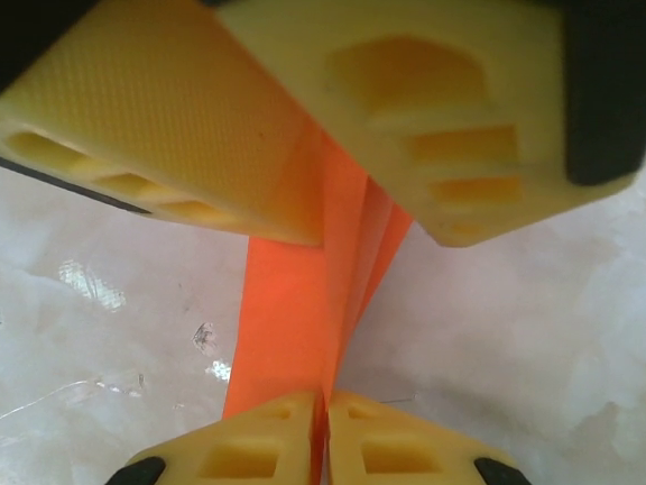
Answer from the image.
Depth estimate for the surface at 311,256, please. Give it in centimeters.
That's 11 cm.
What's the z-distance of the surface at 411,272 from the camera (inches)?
Estimated at 5 in.
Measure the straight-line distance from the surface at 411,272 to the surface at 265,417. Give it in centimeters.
Around 6 cm.
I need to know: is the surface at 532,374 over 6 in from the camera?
No
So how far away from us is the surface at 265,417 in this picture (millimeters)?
I'd say 77 mm.
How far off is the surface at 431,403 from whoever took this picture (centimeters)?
Close to 11 cm.
